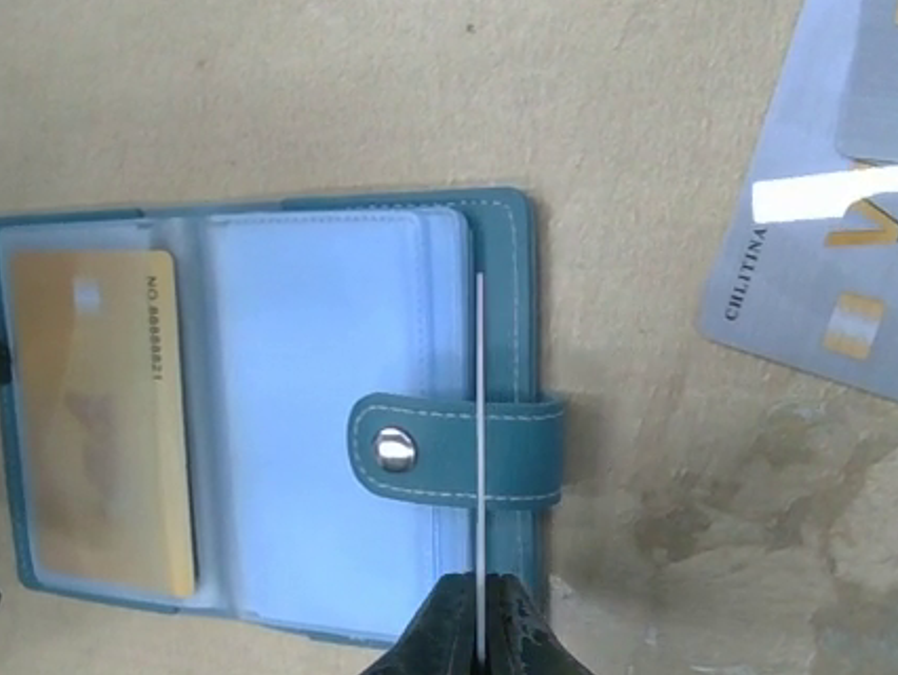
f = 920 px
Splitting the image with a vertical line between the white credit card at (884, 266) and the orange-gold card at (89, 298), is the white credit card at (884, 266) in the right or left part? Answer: Right.
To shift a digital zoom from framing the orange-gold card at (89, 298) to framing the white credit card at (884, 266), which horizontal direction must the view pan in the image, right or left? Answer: Right.
